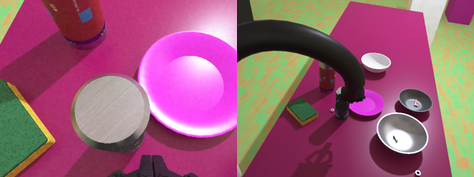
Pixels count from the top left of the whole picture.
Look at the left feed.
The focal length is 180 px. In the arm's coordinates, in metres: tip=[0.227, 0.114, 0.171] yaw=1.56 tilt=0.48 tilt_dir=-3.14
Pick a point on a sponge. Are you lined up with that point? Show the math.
Sponge: at (6, 132)
Going straight down, the gripper lands at: (146, 159)
Gap right in the image ≈ -0.168 m
Gap up in the image ≈ 0.025 m
Image right, in the arm's axes = (cos(yaw), sin(yaw)) = (cos(1.56), sin(1.56)) = (0.011, 1.000)
Image up, in the arm's axes = (-sin(yaw), cos(yaw)) = (-1.000, 0.011)
Move = gap right · image right + gap up · image up = -0.168 · (0.011, 1.000) + 0.025 · (-1.000, 0.011) = (-0.027, -0.168) m
Target = tip + move = (0.227, 0.114) + (-0.027, -0.168) = (0.200, -0.054) m
Distance to move = √((-0.027)² + (-0.168)²) = 0.170 m
Lined up (within 0.02 m)? 0.170 ≥ 0.02, so no
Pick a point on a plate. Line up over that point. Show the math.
Plate: at (197, 83)
Going straight down, the gripper lands at: (146, 159)
Gap right in the image ≈ 0.073 m
Gap up in the image ≈ 0.106 m
Image right, in the arm's axes = (cos(yaw), sin(yaw)) = (cos(1.56), sin(1.56)) = (0.011, 1.000)
Image up, in the arm's axes = (-sin(yaw), cos(yaw)) = (-1.000, 0.011)
Move = gap right · image right + gap up · image up = 0.073 · (0.011, 1.000) + 0.106 · (-1.000, 0.011) = (-0.105, 0.074) m
Target = tip + move = (0.227, 0.114) + (-0.105, 0.074) = (0.122, 0.188) m
Distance to move = √((-0.105)² + 0.074²) = 0.128 m
Lined up before moving (within 0.02 m)? 0.128 ≥ 0.02, so no
